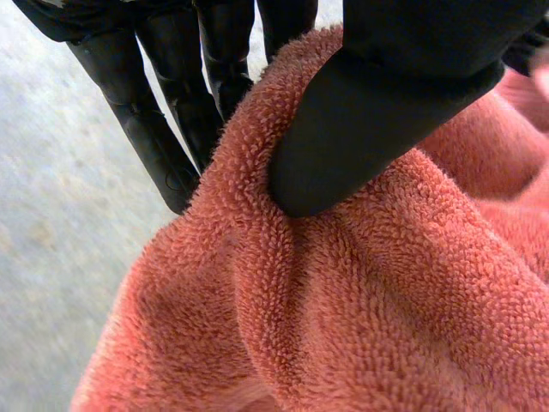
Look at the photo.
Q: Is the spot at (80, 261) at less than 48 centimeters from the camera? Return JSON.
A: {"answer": false}
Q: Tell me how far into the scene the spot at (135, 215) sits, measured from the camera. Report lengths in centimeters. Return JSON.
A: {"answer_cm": 65.4}
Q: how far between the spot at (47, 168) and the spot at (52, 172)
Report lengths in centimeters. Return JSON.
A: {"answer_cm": 1.1}
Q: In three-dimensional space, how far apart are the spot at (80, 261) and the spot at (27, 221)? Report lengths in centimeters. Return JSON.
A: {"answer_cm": 11.1}
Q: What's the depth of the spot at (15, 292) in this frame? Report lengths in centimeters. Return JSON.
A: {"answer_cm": 56.9}
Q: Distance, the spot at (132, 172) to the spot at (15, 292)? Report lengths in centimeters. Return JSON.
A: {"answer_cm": 28.3}
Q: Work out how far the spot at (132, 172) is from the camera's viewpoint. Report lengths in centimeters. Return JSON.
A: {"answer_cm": 65.9}
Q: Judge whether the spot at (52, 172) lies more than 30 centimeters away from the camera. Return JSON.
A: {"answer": true}
